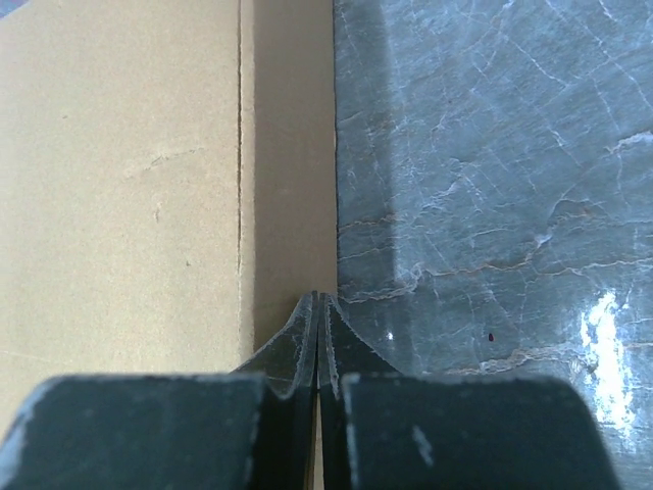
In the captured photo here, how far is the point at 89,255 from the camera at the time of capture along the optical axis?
6.71 inches

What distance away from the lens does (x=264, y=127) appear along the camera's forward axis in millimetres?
135

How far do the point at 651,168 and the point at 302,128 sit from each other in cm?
12.0

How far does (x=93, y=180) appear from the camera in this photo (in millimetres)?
173

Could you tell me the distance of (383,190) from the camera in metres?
0.173

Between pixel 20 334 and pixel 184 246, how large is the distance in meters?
0.122

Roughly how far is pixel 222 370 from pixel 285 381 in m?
0.064

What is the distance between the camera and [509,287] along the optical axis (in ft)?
0.484

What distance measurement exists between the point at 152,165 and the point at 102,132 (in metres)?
0.040

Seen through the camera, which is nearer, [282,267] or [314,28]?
[282,267]

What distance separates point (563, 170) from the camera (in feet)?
0.459

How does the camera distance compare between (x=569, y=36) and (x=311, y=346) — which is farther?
(x=569, y=36)

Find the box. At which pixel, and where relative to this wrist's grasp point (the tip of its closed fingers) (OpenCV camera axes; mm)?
(122,184), offset (-80, -46, 13)

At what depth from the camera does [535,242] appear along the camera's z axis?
0.144 metres

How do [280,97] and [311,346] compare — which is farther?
[280,97]

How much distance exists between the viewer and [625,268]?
0.131 meters

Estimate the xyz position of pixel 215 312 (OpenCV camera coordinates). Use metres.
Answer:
(-0.036, 0.022, 0.131)

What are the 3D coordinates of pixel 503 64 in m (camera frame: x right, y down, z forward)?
(0.068, -0.069, 0.150)
